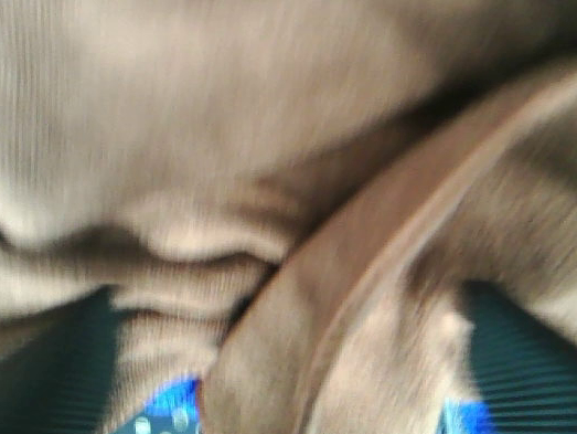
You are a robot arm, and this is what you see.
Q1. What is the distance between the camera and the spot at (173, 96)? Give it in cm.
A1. About 10.8 centimetres

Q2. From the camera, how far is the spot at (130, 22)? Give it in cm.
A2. About 10.1 centimetres

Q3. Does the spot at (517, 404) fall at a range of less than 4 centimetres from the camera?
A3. No

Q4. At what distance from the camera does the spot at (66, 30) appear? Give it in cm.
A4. About 10.1 centimetres

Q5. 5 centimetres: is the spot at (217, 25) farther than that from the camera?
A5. Yes

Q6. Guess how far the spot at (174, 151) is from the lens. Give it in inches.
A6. About 4.5 inches

